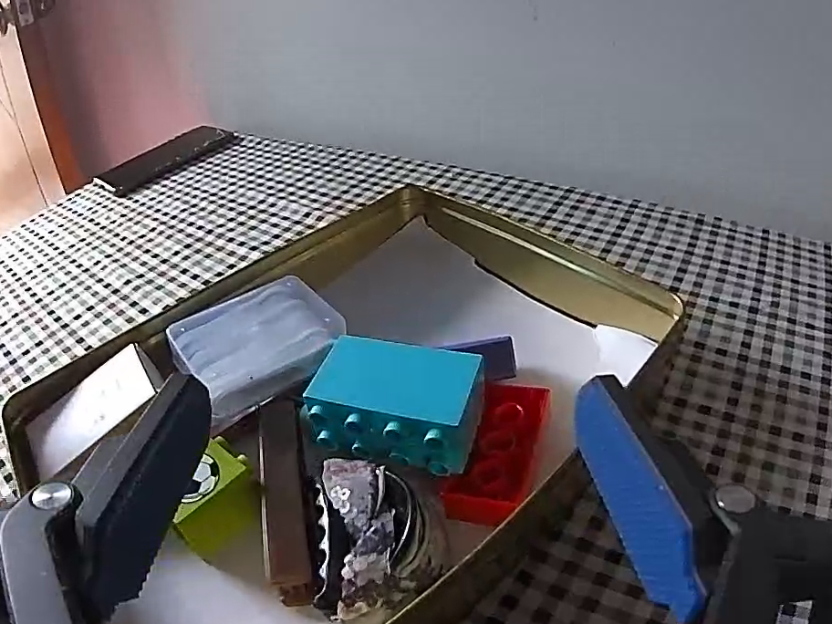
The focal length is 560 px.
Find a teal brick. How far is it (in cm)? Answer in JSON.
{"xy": [394, 410], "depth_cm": 19.1}
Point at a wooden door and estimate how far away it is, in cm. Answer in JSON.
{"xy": [2, 32], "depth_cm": 73.8}
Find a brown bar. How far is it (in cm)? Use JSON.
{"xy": [285, 497], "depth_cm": 19.4}
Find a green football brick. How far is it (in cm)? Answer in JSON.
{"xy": [212, 493], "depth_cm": 18.8}
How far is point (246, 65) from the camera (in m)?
0.616
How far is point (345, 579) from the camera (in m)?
0.157
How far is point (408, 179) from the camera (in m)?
0.487
